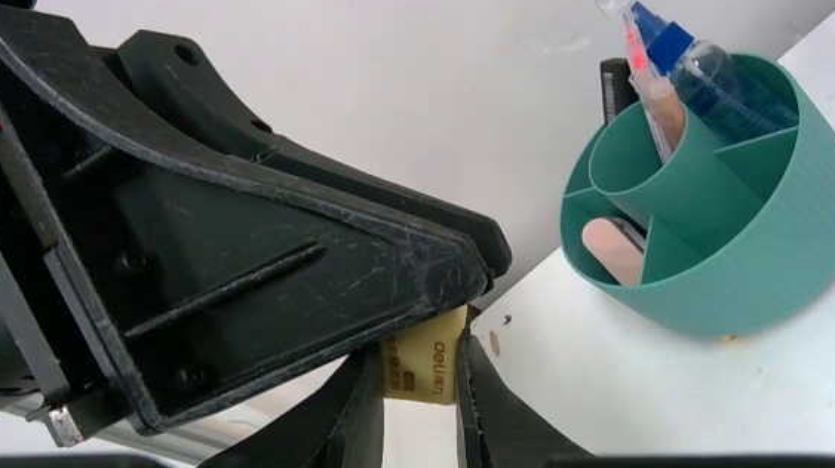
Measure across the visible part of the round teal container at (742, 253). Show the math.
Real size: about 14.0 cm
Opposite edges: (633, 105), (789, 314)
Apparent size = sqrt((789 - 633)^2 + (314 - 105)^2) = 261 px
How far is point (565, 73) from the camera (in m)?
0.450
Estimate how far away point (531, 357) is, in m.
0.480
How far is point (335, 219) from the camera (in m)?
0.125
